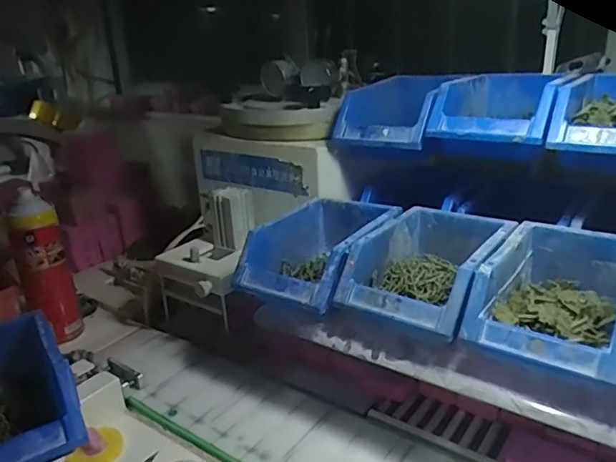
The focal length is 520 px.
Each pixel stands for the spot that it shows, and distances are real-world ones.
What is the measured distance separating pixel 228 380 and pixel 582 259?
412 mm

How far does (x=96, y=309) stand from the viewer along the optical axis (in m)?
0.85

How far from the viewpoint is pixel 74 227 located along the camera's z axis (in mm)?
996

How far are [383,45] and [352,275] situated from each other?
0.83 m

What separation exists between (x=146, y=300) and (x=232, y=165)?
23.6 cm

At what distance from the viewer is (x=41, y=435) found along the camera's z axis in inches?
17.19

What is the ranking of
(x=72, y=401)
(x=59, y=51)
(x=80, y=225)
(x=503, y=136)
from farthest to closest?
(x=59, y=51), (x=80, y=225), (x=503, y=136), (x=72, y=401)

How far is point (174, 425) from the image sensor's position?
55.7cm

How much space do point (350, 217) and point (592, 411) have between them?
1.099ft

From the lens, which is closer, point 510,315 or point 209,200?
point 510,315

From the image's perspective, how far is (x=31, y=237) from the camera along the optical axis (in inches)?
27.63

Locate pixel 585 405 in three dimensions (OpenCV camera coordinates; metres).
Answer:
(0.215, 0.135, 0.404)

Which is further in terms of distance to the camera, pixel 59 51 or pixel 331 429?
pixel 59 51

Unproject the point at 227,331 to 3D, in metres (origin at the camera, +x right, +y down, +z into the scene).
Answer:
(-0.104, 0.130, 0.675)

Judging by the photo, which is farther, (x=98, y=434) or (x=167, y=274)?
(x=167, y=274)

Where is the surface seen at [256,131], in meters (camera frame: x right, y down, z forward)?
(-0.073, -0.140, 0.735)

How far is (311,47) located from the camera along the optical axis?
3.782ft

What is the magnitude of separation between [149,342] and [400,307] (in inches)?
15.28

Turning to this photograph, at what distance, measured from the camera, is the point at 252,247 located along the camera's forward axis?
57.5 cm

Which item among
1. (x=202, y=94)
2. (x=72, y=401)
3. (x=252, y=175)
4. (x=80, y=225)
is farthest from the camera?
(x=202, y=94)

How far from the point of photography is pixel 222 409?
57.1 cm

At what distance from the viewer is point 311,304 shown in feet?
1.67

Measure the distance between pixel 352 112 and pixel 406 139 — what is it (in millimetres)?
101
